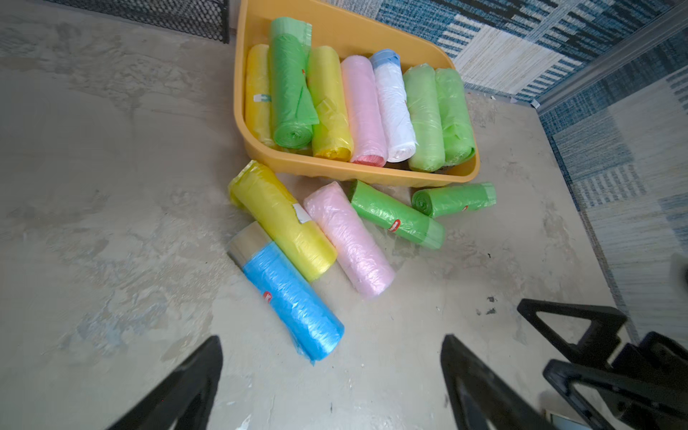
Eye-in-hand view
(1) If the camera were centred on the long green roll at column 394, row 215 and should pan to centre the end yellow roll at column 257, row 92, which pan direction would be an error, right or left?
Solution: Right
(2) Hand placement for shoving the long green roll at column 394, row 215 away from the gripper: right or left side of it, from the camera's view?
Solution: Left
